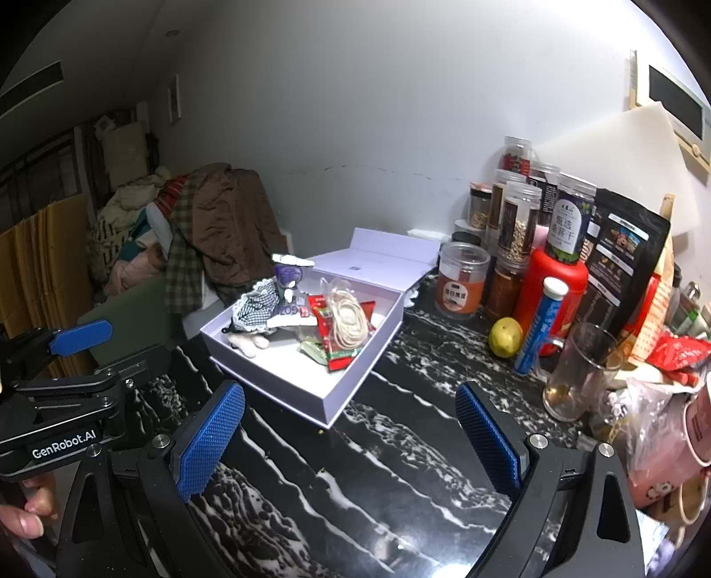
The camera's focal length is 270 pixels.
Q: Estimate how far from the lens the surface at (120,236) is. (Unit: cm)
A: Roughly 143.3 centimeters
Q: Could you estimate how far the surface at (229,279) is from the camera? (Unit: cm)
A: Roughly 87.8 centimeters
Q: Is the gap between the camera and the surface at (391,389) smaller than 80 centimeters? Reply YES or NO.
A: YES
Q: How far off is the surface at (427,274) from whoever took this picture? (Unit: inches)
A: Roughly 23.0 inches
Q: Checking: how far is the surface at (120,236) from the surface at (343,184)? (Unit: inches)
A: Roughly 70.9 inches
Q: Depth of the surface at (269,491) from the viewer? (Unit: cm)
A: Roughly 22.5 centimeters
